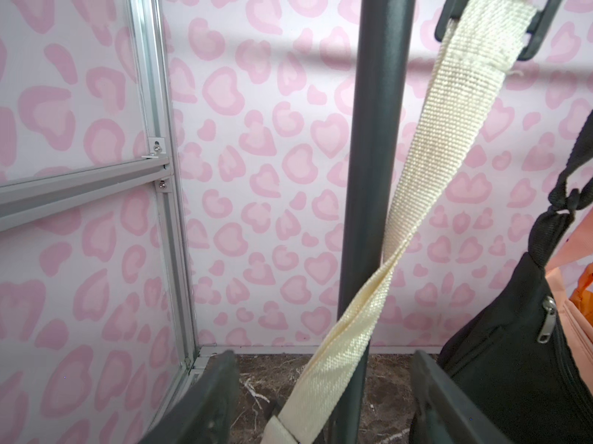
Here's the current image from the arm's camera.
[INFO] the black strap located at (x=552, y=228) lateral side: Right
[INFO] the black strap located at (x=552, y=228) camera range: 17.6 cm
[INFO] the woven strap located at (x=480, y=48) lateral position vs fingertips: Right: 5.6 cm
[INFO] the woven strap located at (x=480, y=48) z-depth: 8.9 cm
